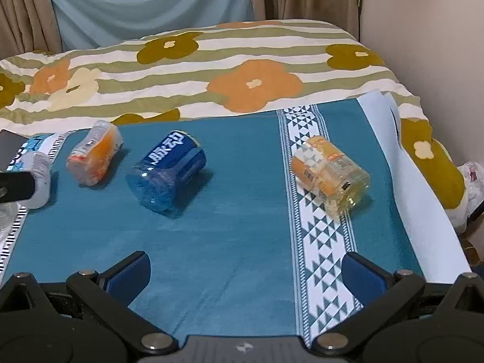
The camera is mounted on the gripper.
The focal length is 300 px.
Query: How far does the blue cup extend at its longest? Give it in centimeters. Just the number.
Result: 10.5
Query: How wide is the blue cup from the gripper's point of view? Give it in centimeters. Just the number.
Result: 5.9
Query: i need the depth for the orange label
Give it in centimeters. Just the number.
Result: 30.7
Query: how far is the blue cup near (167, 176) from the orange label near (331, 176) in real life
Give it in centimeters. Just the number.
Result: 18.0
